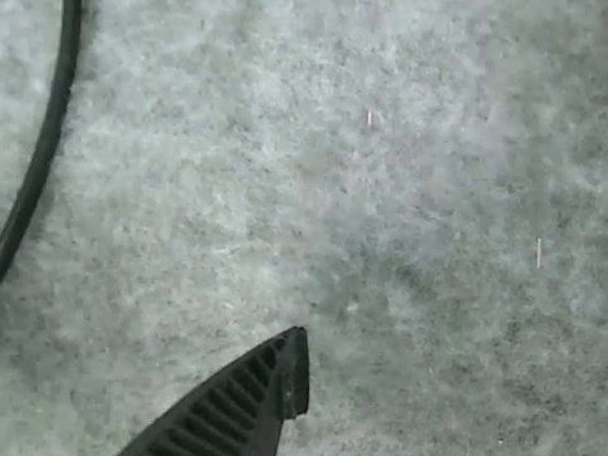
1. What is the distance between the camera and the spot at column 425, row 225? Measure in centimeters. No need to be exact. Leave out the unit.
13
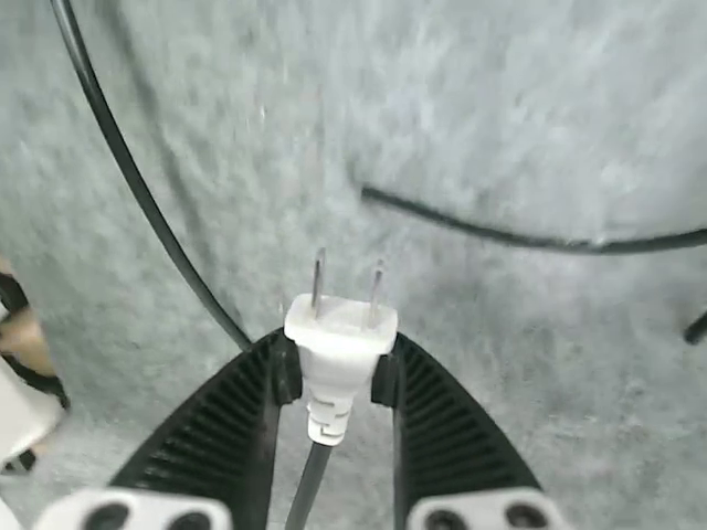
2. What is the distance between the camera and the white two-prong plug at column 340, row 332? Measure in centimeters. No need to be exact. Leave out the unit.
11
